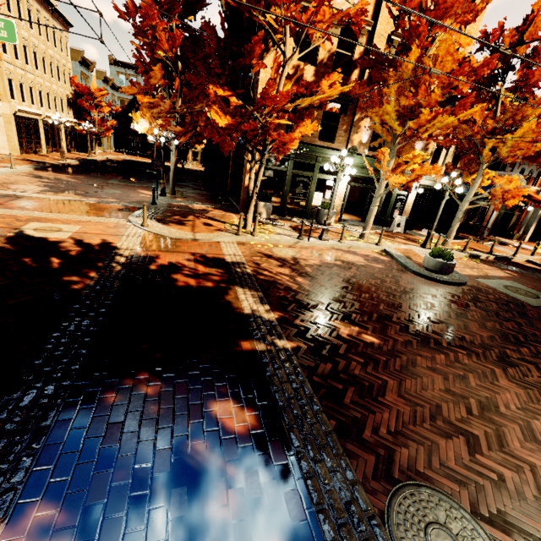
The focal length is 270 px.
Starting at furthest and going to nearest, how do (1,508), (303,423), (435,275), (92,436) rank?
(435,275)
(303,423)
(92,436)
(1,508)

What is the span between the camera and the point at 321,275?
27.3 feet

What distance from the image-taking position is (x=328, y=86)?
923cm

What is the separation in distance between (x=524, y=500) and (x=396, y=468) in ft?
4.59

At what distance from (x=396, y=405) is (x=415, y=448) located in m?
0.65

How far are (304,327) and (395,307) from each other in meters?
2.99

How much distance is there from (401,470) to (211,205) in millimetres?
14353

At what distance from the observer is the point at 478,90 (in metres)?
12.8

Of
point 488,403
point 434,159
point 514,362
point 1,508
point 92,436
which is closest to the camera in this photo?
point 1,508

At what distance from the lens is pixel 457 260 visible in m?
13.0

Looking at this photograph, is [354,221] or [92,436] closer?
[92,436]

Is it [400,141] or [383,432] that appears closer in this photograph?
[383,432]

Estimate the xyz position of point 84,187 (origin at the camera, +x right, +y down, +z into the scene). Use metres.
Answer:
(-10.39, -4.66, 15.15)

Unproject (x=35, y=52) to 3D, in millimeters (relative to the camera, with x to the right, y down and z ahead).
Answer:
(-21368, -19828, 24641)

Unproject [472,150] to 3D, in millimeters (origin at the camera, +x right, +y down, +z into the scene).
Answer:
(10209, -6074, 13641)

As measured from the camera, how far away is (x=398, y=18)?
1096 centimetres

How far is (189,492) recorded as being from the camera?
253 centimetres

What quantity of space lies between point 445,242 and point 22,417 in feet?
57.6

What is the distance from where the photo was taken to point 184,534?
7.38ft

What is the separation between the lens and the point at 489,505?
285cm

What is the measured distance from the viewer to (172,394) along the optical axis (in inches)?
138

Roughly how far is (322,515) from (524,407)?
4.01m

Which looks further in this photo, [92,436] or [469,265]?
[469,265]
